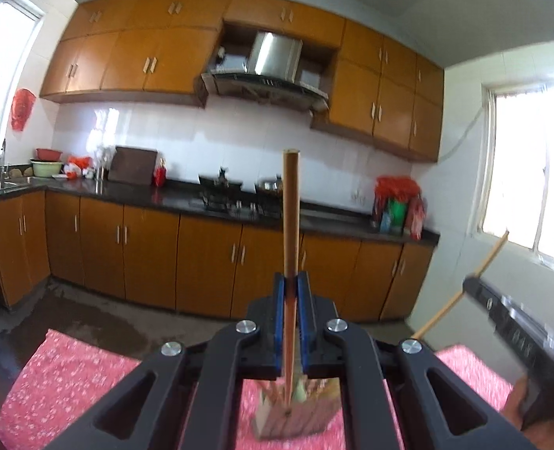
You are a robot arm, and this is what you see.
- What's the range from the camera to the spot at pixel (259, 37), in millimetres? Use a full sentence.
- The spot at pixel (259, 37) sits 1351 millimetres from the camera.
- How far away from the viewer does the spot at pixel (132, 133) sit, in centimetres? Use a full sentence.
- The camera sees the spot at pixel (132, 133) at a depth of 165 centimetres.
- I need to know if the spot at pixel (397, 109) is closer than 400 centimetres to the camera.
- Yes.
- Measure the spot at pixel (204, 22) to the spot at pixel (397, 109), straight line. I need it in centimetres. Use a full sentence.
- The direct distance between the spot at pixel (204, 22) and the spot at pixel (397, 109) works out to 160 centimetres.
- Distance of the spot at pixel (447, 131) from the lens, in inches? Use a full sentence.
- Measured from the camera, the spot at pixel (447, 131) is 63 inches away.
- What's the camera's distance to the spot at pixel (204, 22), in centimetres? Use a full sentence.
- The distance from the camera to the spot at pixel (204, 22) is 120 centimetres.
